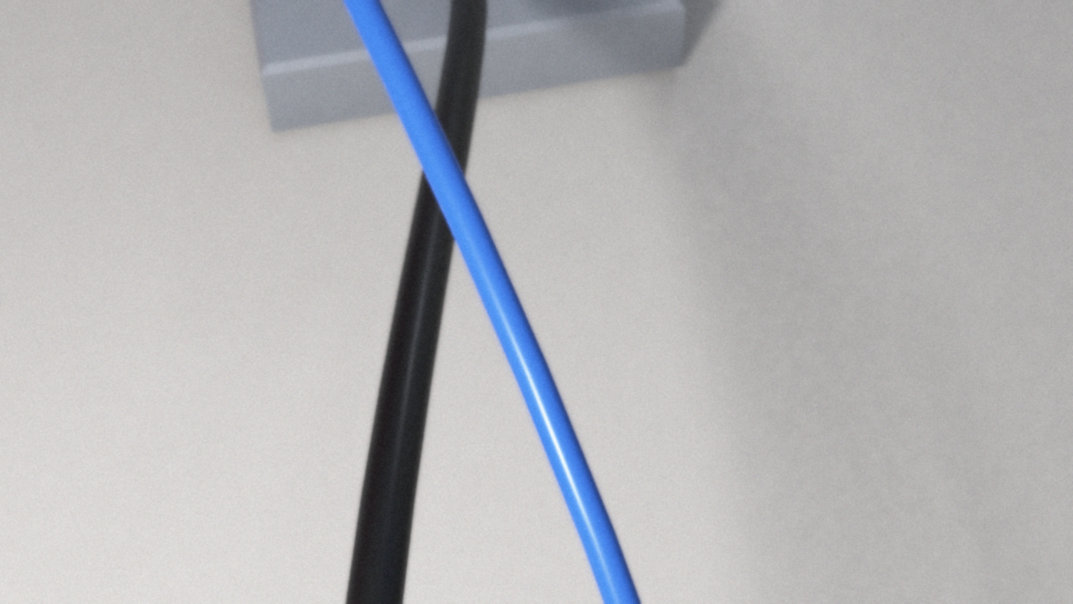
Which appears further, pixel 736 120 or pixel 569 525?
pixel 736 120

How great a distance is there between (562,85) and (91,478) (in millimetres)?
169

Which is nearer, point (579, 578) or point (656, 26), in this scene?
point (579, 578)

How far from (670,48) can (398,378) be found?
0.259 metres

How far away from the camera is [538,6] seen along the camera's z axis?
0.575 m

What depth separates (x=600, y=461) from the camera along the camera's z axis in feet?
1.765

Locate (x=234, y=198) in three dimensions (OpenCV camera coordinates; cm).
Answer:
(-8.2, -2.8, 58.0)

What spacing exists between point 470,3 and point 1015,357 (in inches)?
6.75

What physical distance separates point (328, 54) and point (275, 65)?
0.014 metres

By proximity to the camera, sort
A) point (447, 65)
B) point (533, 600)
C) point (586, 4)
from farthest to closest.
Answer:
point (586, 4) → point (533, 600) → point (447, 65)

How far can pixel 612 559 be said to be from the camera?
1.047 ft

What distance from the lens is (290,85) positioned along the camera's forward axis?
1.879 ft

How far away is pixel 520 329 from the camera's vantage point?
322mm

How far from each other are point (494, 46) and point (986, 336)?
151 mm

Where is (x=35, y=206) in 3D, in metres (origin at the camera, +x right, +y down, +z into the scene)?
(-0.136, -0.026, 0.580)

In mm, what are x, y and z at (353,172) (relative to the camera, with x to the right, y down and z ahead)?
(-50, -35, 584)

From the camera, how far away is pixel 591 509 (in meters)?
0.319

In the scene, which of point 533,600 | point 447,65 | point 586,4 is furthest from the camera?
point 586,4

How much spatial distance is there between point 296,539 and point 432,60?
0.136m

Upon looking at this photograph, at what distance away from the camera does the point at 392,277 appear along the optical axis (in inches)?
22.31

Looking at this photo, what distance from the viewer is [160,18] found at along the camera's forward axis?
0.613 m

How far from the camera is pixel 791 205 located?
577 mm
